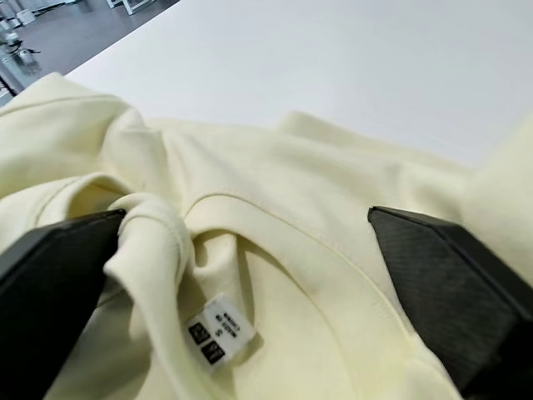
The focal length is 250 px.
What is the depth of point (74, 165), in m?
0.119
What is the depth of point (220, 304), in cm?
7.6
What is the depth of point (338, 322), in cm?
7.5
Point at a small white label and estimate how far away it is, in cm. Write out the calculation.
Position in the image: (219, 331)
Endpoints: (198, 312), (235, 354)
Size in the image = √((235 − 198)² + (354 − 312)²) = 56 px
Real size ≈ 1.5 cm
Distance = focal length × real size / size in the image = 250 × 1.5 / 56 = 6.7 cm
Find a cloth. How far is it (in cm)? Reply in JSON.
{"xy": [248, 214], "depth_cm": 9.0}
